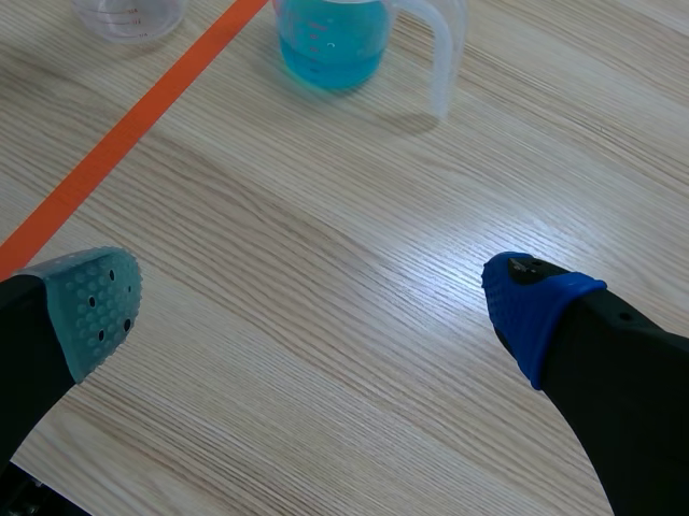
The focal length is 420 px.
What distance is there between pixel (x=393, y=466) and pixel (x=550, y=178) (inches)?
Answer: 9.0
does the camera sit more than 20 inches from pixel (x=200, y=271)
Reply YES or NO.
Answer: NO.
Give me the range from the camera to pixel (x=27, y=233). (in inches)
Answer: 10.0
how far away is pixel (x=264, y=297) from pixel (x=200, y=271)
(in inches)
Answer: 1.7
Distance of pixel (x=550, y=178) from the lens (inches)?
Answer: 12.2
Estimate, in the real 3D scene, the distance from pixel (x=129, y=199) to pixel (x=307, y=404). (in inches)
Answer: 6.7
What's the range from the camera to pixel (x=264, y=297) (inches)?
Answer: 10.2
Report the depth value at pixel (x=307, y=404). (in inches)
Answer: 9.5
